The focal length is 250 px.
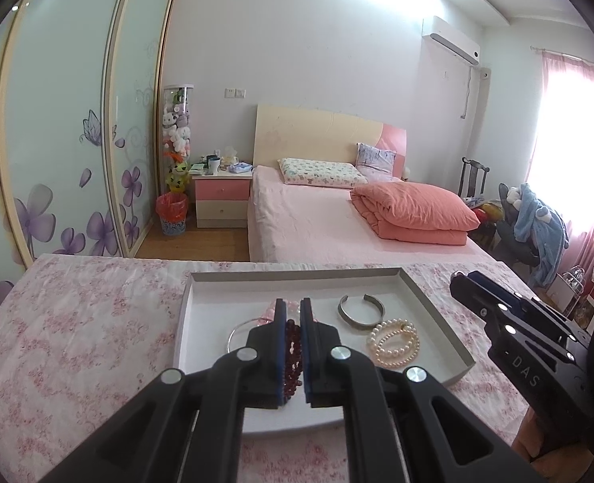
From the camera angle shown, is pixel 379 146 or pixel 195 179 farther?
pixel 379 146

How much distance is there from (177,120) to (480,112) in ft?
11.03

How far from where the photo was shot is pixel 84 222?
0.88 metres

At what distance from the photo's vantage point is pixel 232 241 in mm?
1832

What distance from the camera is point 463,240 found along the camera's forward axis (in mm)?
1258

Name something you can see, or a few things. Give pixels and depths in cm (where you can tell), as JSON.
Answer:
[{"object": "cuff", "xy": [361, 316], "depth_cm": 31.4}, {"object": "pearls", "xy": [396, 342], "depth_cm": 27.9}, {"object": "tablecloth", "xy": [82, 325]}, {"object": "tray", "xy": [426, 301], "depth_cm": 31.5}]

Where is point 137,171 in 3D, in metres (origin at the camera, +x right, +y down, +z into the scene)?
(-1.168, -0.516, 1.471)

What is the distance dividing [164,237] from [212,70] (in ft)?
4.77

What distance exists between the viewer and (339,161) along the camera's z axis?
215.4 centimetres

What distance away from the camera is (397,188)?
1.30 meters

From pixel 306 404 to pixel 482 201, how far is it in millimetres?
2587

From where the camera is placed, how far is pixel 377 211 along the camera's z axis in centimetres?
130.9

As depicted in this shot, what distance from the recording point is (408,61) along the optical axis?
1.81 m

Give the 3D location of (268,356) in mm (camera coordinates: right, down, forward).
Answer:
(-10, 39, 77)

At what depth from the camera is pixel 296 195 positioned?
156.5cm

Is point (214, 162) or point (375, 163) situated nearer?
point (214, 162)

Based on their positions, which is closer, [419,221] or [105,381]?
[105,381]

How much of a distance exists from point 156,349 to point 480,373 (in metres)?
0.41
